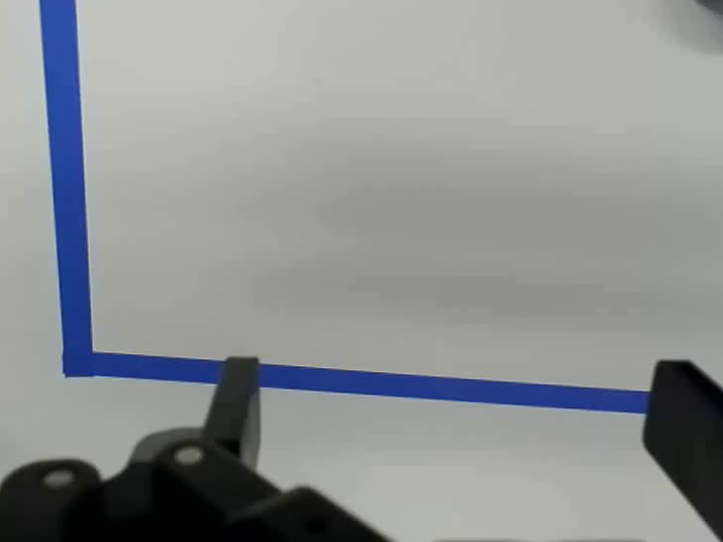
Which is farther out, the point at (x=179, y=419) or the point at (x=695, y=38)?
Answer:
The point at (x=179, y=419)
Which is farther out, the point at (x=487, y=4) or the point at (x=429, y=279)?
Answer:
The point at (x=429, y=279)
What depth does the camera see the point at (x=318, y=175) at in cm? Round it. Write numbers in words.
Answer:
Fifty-three centimetres
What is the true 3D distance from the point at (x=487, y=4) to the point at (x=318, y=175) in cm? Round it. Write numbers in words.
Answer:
Sixteen centimetres
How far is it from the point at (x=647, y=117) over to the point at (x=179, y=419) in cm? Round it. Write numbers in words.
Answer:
Forty-three centimetres
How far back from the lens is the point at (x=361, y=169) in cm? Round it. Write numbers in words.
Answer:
Fifty-three centimetres
